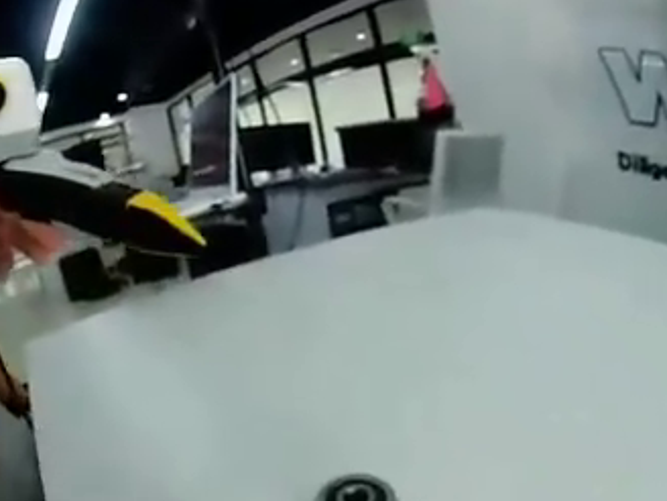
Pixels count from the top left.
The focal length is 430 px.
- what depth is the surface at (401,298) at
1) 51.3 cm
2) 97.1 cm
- 1
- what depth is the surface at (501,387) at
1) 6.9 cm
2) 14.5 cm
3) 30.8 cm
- 3
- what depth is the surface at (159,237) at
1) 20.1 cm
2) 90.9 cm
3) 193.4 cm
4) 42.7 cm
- 1
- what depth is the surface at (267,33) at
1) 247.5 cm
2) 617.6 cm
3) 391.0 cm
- 3
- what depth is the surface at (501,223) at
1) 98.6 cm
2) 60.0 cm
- 1
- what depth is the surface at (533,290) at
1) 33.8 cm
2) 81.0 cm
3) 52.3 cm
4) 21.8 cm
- 3
